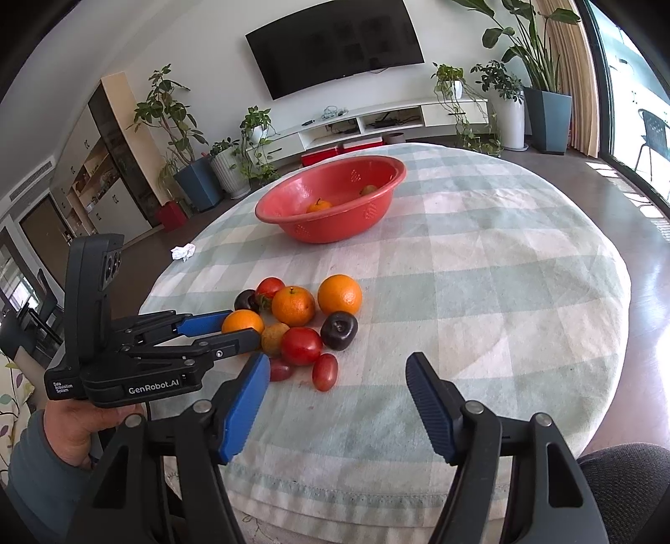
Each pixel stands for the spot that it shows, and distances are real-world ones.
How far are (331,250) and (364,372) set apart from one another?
157 mm

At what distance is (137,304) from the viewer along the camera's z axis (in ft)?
5.087

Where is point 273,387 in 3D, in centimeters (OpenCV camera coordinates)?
(-4.9, 7.5, 18.7)

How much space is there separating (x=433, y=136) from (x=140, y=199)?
3489mm

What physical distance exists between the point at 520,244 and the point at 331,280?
0.192 meters

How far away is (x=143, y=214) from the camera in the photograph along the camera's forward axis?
2.650 metres

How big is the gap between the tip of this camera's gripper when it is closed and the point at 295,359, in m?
0.057

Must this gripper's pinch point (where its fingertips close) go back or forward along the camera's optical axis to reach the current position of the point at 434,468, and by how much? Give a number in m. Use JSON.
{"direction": "back", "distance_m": 0.019}

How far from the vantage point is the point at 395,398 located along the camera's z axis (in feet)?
0.498

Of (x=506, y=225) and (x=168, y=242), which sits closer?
(x=506, y=225)

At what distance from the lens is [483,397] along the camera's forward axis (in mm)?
131

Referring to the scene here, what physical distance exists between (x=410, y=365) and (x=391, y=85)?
2347 millimetres

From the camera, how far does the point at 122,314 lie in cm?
154.9

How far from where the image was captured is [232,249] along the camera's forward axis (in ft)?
1.226

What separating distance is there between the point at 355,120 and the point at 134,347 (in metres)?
2.286

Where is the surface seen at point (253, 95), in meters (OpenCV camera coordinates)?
(-0.751, -1.795, 1.766)

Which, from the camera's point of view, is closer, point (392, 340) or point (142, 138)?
point (392, 340)

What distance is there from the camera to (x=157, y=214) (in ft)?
7.600

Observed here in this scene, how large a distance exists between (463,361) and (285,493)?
143mm

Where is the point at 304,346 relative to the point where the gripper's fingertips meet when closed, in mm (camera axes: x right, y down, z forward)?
(-23, 2, 46)

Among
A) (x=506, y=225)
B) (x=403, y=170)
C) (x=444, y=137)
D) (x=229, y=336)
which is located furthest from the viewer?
(x=444, y=137)

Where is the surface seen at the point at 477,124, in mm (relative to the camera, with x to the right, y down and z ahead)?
(1077, -1266, 1433)

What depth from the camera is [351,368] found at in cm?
17.9

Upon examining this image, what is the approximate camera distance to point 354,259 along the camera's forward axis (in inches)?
10.51

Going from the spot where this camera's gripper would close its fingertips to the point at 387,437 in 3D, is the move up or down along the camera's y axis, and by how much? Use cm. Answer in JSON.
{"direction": "down", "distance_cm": 5.1}

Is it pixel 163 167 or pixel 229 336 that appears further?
pixel 163 167

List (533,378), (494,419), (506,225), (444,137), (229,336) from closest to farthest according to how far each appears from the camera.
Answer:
(494,419), (533,378), (229,336), (506,225), (444,137)
